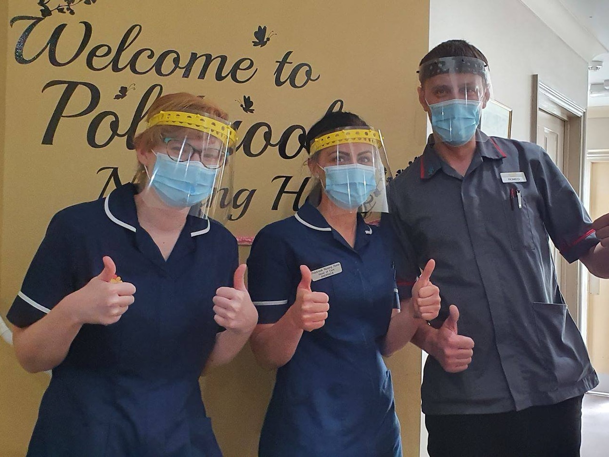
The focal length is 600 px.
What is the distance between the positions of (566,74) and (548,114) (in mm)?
276

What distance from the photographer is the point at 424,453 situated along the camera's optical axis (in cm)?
208

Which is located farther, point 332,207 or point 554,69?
point 554,69

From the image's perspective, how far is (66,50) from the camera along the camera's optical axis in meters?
1.62

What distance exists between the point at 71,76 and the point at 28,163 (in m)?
0.25

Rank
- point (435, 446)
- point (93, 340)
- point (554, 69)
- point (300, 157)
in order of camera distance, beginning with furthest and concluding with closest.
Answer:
point (554, 69) → point (300, 157) → point (435, 446) → point (93, 340)

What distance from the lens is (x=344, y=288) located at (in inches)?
50.9

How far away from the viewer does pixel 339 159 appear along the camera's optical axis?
52.0 inches

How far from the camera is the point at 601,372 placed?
5.49m

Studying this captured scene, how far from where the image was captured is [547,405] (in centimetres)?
128

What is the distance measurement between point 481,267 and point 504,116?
58.7 inches

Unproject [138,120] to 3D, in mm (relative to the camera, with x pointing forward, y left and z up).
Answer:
(1696, 448, 295)

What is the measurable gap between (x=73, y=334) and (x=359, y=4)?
4.24 feet

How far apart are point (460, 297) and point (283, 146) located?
758 millimetres

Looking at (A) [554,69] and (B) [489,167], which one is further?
(A) [554,69]

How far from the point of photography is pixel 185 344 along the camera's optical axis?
46.7 inches

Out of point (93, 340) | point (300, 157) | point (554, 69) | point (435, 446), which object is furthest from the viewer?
point (554, 69)

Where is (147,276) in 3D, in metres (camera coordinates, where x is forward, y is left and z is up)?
(1.17, 0.29, -0.09)

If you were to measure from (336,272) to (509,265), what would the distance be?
0.39 meters

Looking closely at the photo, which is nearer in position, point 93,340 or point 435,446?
point 93,340

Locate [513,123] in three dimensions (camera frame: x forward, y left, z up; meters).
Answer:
(2.76, -0.99, 0.50)

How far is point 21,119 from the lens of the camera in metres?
1.57

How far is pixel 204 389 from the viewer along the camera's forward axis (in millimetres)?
1725
